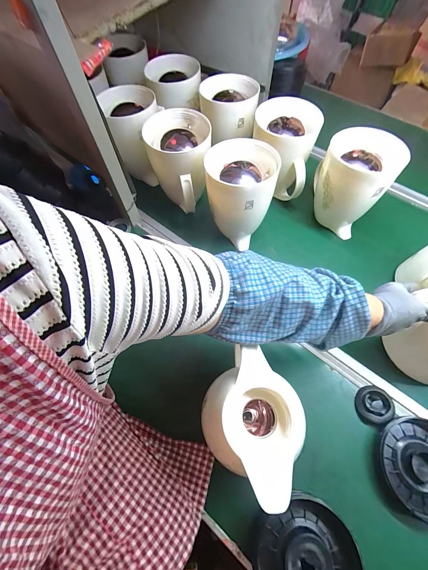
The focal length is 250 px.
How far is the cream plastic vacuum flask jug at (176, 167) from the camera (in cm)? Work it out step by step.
Opposite edges: (185, 108), (185, 213)
True span ≈ 25.5 cm
Span in pixels = 213 − 108 = 105 px
Distance = focal length × true span / span in pixels = 250 × 25.5 / 105 = 60.7 cm
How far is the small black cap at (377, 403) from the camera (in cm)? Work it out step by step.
Opposite edges: (354, 406), (395, 406)
True span ≈ 7.4 cm
Span in pixels = 395 − 354 = 41 px
Distance = focal length × true span / span in pixels = 250 × 7.4 / 41 = 45.1 cm
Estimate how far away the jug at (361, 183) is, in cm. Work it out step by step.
Opposite edges: (387, 131), (317, 222)
True span ≈ 26.2 cm
Span in pixels = √((387 − 317)² + (222 − 131)²) = 115 px
Distance = focal length × true span / span in pixels = 250 × 26.2 / 115 = 57.0 cm
